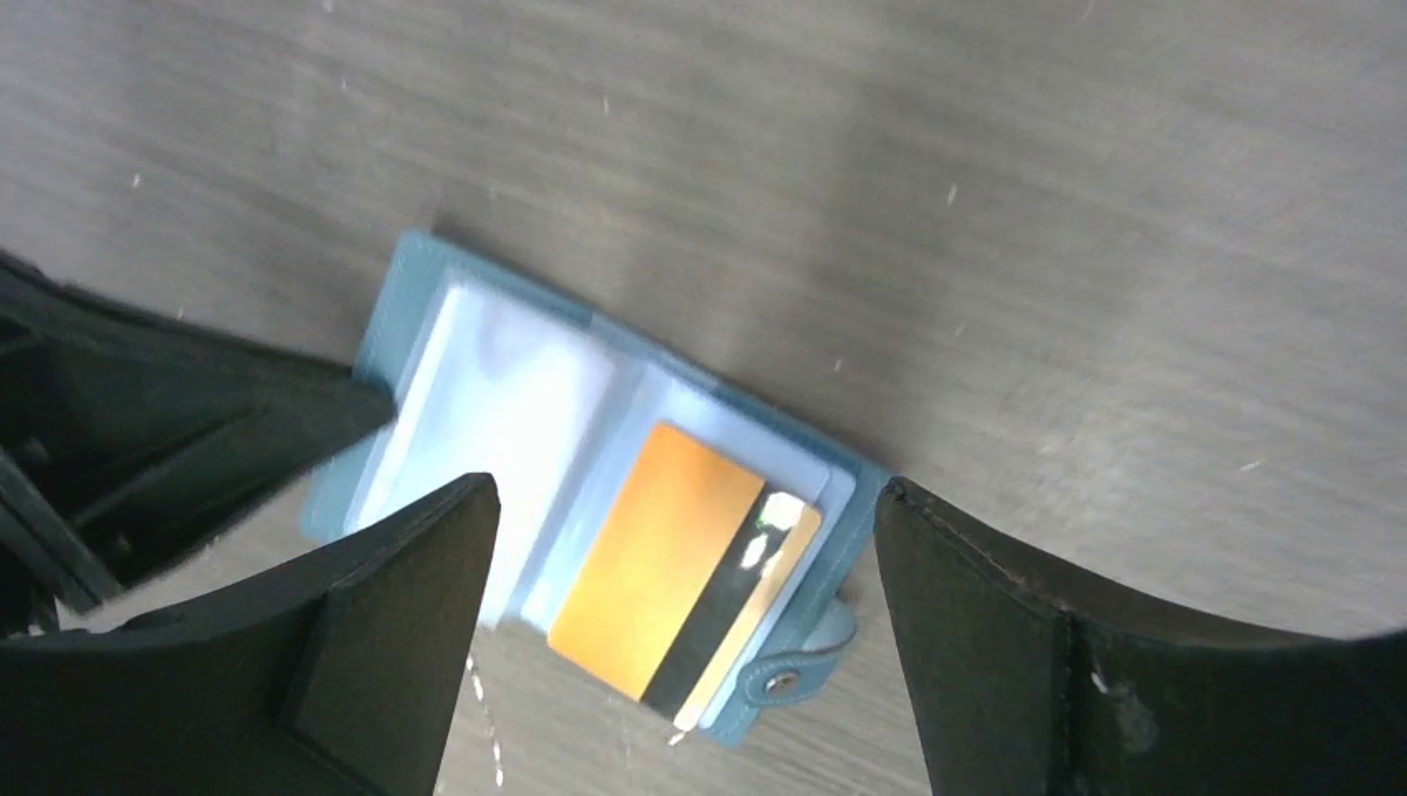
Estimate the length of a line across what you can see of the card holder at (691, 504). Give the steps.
True size ≈ 15.5 cm
Opposite edges: (395, 395), (854, 630)
Size in the image = √((854 − 395)² + (630 − 395)²) = 516 px
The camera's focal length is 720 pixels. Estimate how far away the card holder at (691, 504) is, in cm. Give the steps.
Depth = focal length × true size / size in the image = 720 × 15.5 / 516 = 21.6 cm
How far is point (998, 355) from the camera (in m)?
0.190
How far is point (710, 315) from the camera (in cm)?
20.5
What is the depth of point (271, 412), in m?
0.188
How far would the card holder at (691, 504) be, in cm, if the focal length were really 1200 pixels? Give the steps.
Depth = focal length × true size / size in the image = 1200 × 15.5 / 516 = 36.0 cm
